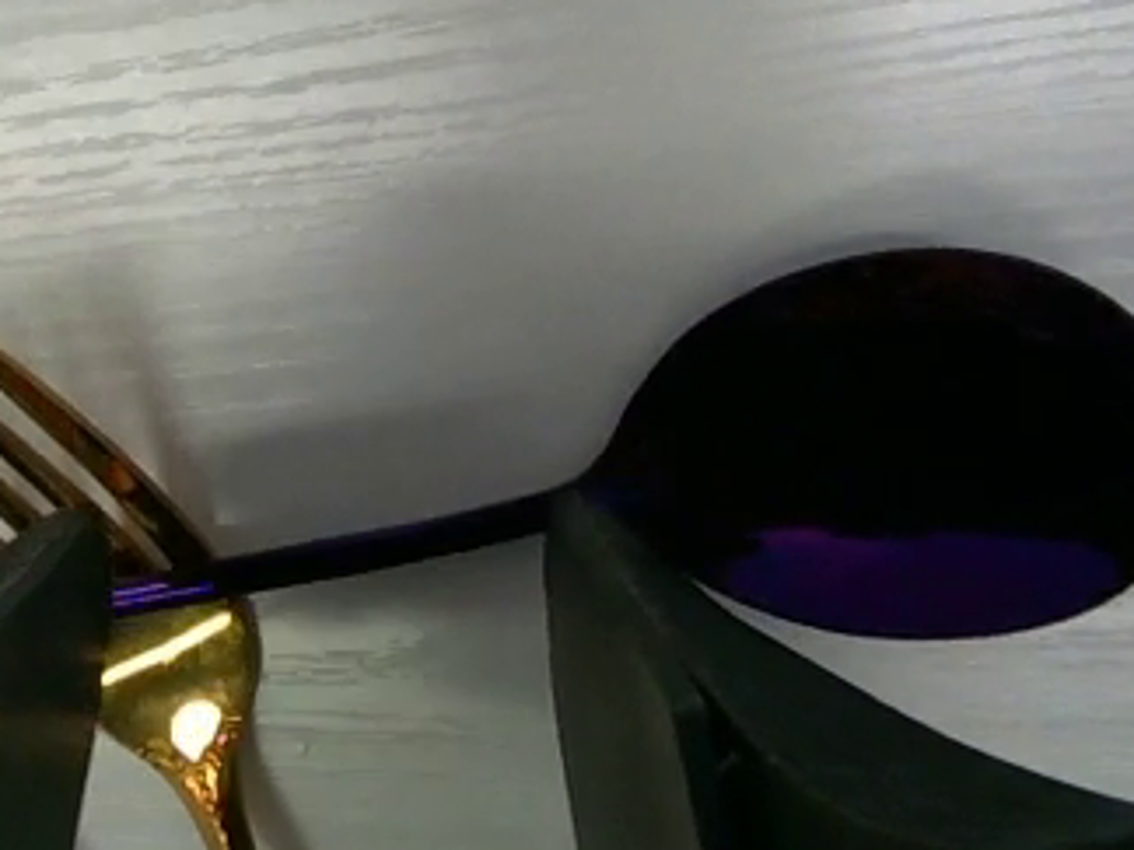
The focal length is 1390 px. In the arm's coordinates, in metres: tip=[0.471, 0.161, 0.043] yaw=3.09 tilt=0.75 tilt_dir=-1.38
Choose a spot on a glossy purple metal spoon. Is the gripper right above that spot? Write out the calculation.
Glossy purple metal spoon: at (894, 431)
Going straight down, the gripper lands at: (350, 504)
Gap right in the picture ~ 0.057 m
Gap up in the picture ~ 0.013 m
Picture right, in the arm's axes = (cos(yaw), sin(yaw)) = (cos(3.09), sin(3.09)) = (-0.999, 0.052)
Picture up, in the arm's axes = (-sin(yaw), cos(yaw)) = (-0.052, -0.999)
Move = gap right * picture right + gap up * picture up = 0.057 * (-0.999, 0.052) + 0.013 * (-0.052, -0.999) = (-0.058, -0.010) m
Target = tip + move = (0.471, 0.161) + (-0.058, -0.010) = (0.413, 0.151) m
Length of the move = sqrt((-0.058)**2 + (-0.010)**2) = 0.059 m
Lined up (within 0.02 m)? 0.059 >= 0.02, so no
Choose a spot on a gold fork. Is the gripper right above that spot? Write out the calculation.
Gold fork: at (166, 694)
Going straight down, the gripper lands at: (350, 504)
Gap right in the picture ~ -0.023 m
Gap up in the picture ~ -0.024 m
Picture right, in the arm's axes = (cos(yaw), sin(yaw)) = (cos(3.09), sin(3.09)) = (-0.999, 0.052)
Picture up, in the arm's axes = (-sin(yaw), cos(yaw)) = (-0.052, -0.999)
Move = gap right * picture right + gap up * picture up = -0.023 * (-0.999, 0.052) + (-0.024) * (-0.052, -0.999) = (0.024, 0.023) m
Target = tip + move = (0.471, 0.161) + (0.024, 0.023) = (0.495, 0.184) m
Length of the move = sqrt(0.024**2 + 0.023**2) = 0.033 m
Lined up (within 0.02 m)? 0.033 >= 0.02, so no
